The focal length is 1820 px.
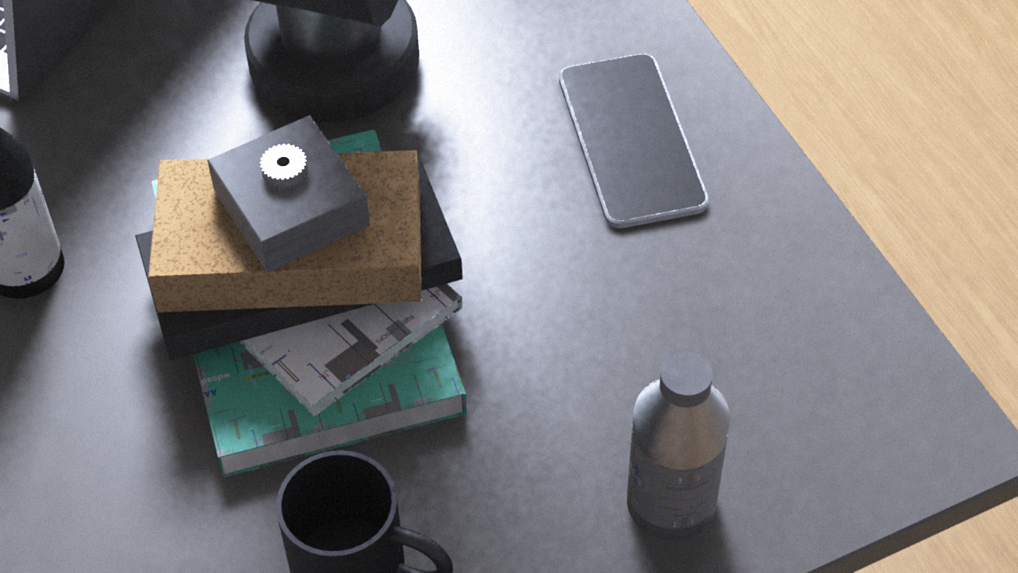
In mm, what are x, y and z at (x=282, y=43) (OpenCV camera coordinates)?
(-169, -182, 1358)

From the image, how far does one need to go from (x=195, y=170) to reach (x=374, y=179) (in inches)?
4.70

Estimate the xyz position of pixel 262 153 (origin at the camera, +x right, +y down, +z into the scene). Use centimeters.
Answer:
(-15.8, -8.5, 116.5)

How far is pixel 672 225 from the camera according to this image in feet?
4.26

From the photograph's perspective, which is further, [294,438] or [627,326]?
[627,326]

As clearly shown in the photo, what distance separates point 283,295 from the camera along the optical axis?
1.17 metres

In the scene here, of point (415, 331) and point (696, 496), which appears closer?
point (696, 496)

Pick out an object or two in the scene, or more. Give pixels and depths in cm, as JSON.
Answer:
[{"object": "gear", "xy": [283, 166], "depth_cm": 114.5}]

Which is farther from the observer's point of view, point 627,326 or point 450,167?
point 450,167

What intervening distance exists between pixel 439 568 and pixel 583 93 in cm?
43.4

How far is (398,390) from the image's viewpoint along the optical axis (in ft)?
3.89

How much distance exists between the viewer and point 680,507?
111.3cm

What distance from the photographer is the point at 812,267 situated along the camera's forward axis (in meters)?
1.27

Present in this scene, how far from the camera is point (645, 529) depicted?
1.15 metres

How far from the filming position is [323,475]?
1.11 m

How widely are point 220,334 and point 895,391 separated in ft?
1.47

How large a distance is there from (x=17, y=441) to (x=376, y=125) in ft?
1.16

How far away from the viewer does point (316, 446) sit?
1.19m
